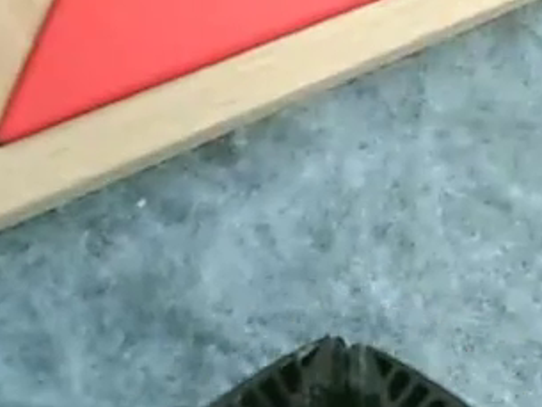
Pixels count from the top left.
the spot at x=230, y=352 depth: 0.139 metres
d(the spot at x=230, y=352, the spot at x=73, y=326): 0.025 metres
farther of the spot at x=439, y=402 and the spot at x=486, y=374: the spot at x=486, y=374
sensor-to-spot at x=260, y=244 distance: 0.143 metres
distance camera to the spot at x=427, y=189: 0.149 metres
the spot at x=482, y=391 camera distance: 0.144 metres
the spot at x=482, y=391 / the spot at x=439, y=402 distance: 0.043 metres
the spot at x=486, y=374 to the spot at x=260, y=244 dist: 0.048 metres
